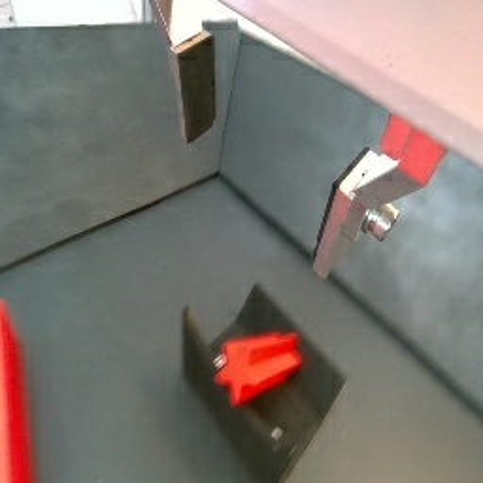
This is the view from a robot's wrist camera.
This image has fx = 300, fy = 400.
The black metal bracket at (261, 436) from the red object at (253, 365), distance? 0.038 m
